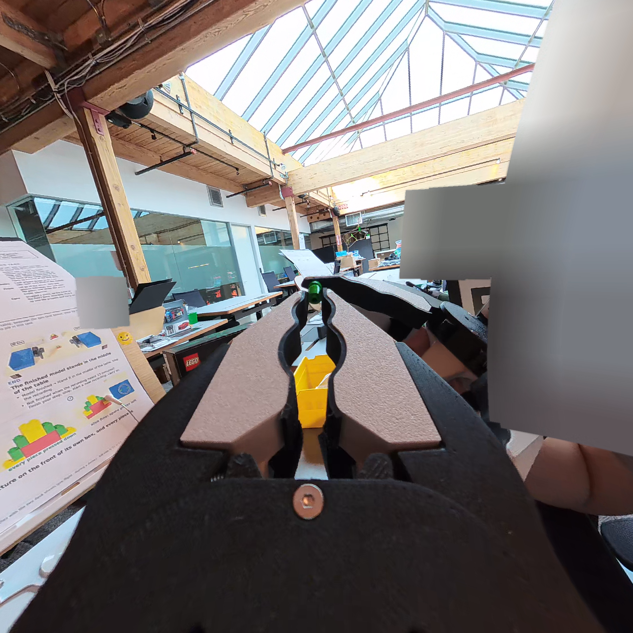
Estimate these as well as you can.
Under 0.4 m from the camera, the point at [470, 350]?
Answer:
Yes
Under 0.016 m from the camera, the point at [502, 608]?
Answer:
No
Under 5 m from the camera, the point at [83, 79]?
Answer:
Yes
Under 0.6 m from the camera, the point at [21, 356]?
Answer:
Yes
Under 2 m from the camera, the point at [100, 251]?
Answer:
No
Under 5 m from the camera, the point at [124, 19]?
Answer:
Yes
